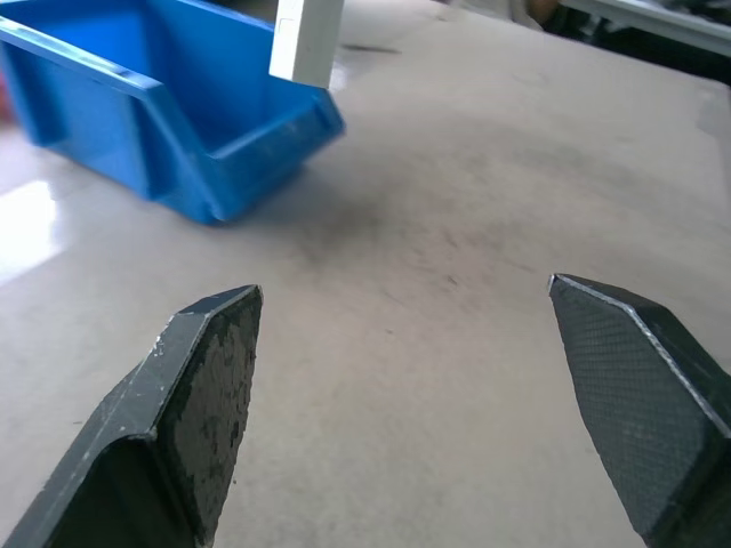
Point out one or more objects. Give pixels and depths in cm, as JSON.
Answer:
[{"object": "coupler", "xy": [307, 40], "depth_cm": 18.9}, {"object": "bin", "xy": [147, 126], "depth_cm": 18.4}]

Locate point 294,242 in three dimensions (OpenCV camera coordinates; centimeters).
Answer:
(-3.5, -1.6, 21.7)

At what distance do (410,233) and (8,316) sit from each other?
176 mm

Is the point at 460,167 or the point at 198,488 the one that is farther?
the point at 460,167

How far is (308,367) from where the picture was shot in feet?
0.547

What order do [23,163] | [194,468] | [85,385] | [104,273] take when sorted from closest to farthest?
1. [194,468]
2. [85,385]
3. [104,273]
4. [23,163]

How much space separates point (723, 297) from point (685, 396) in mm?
229

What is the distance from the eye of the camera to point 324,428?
150mm

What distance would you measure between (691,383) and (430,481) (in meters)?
0.101

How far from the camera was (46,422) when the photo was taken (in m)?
0.136

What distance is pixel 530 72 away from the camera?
45.0cm

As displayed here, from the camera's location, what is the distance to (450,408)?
0.541 ft

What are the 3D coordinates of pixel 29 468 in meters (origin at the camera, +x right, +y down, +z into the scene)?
(-0.095, 0.054, 0.125)

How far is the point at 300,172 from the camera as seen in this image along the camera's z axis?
0.259 meters

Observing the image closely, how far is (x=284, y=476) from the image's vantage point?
0.136 metres

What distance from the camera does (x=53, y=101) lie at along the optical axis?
0.668 feet

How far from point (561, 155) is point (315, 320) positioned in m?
0.244

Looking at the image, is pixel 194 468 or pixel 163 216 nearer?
pixel 194 468
